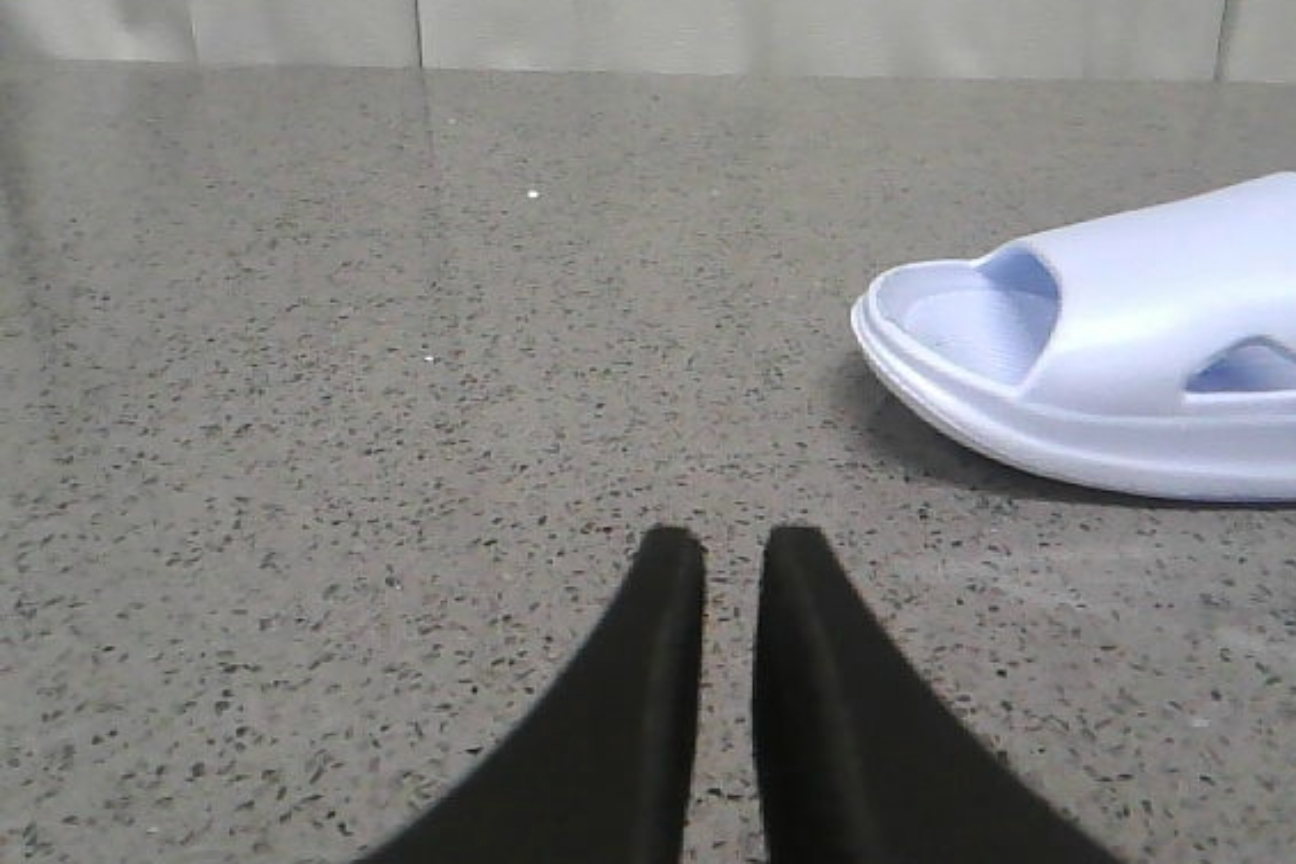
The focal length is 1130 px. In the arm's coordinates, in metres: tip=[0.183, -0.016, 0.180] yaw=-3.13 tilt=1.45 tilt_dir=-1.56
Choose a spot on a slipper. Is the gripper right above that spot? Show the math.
Slipper: pixel (1242, 342)
Going straight down, the gripper lands: below the picture
Gap right in the picture ≈ 0.119 m
Gap up in the picture ≈ 0.136 m
Picture right, in the arm's axes = (cos(yaw), sin(yaw)) = (cos(-3.13), sin(-3.13)) = (-1.000, -0.012)
Picture up, in the arm's axes = (-sin(yaw), cos(yaw)) = (0.012, -1.000)
Move = gap right × picture right + gap up × picture up = 0.119 × (-1.000, -0.012) + 0.136 × (0.012, -1.000) = (-0.117, -0.137) m
New position = tip + move = (0.183, -0.016) + (-0.117, -0.137) = (0.066, -0.153) m
Length of the move = √((-0.117)² + (-0.137)²) = 0.180 m
Lined up (within 0.02 m)? 0.180 ≥ 0.02, so no
